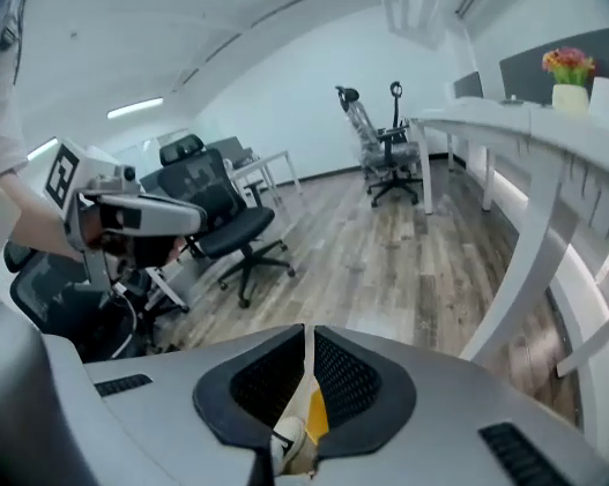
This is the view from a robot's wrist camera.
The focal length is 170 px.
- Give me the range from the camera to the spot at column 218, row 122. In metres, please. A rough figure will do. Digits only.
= 3.30
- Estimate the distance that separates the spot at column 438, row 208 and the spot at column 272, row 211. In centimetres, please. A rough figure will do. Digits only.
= 133
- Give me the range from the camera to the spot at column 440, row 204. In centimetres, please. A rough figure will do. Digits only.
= 126
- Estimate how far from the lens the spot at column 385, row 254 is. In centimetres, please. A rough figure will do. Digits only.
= 105
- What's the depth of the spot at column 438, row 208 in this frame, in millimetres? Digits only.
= 1230
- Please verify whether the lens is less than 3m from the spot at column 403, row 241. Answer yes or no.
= yes
